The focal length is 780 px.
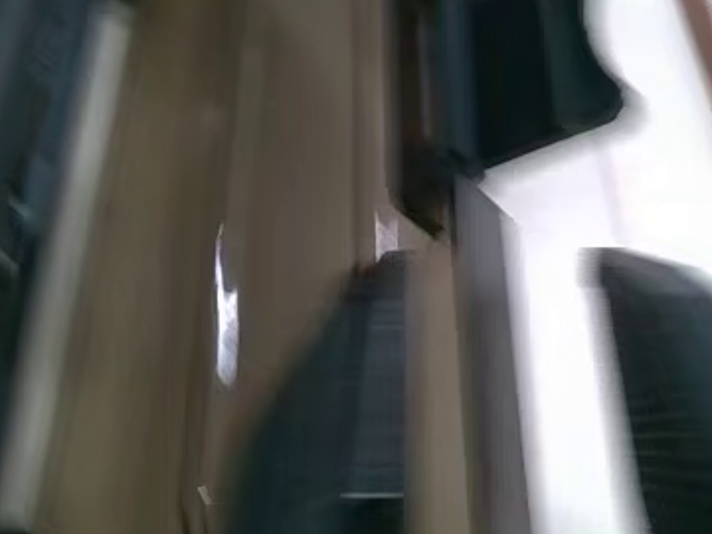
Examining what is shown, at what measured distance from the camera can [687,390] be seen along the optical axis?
71 millimetres

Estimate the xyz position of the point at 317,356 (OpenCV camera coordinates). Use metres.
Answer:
(-0.004, 0.009, 0.081)

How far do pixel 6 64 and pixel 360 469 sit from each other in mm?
127

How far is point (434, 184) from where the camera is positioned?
0.381ft

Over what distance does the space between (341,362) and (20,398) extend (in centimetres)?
8.2

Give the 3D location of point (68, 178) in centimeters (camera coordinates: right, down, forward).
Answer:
(-5.7, -1.7, 15.6)

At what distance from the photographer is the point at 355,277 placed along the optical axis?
102mm

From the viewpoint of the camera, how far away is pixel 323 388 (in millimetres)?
76

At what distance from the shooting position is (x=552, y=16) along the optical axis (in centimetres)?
12.1

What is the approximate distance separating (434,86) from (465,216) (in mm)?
21

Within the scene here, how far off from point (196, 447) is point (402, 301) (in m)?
0.036

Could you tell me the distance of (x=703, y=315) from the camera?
0.265 ft

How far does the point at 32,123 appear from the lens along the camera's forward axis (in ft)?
0.506

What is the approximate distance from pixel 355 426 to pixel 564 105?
0.222 feet

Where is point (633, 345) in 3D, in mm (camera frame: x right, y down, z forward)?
(29, 8, 80)

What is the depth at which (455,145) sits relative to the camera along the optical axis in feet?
0.386

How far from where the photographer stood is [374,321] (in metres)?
0.086
